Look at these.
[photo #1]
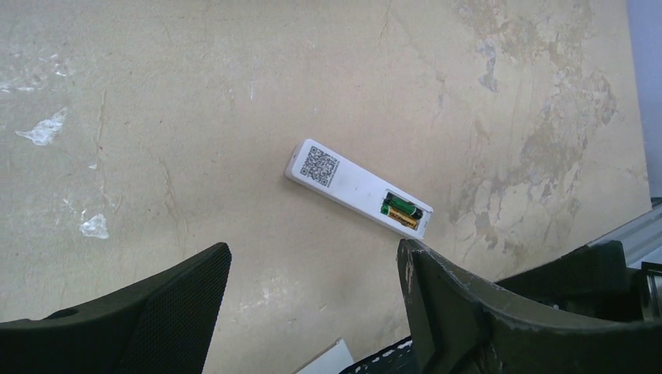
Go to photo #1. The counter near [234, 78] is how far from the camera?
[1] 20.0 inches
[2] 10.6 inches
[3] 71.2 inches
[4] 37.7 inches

2

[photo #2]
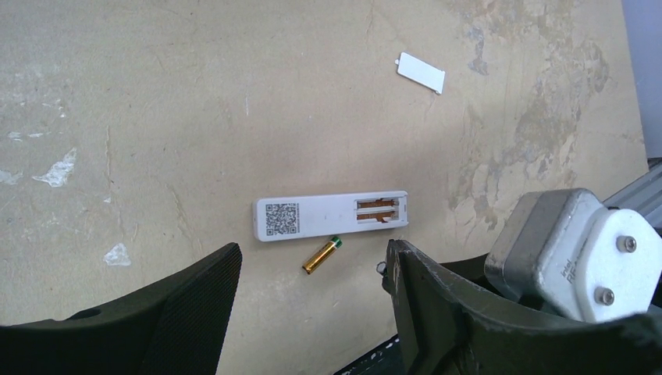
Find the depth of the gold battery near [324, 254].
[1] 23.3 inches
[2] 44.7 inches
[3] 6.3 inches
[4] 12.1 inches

4

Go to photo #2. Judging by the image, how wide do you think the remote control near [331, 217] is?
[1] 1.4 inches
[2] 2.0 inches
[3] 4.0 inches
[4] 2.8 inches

1

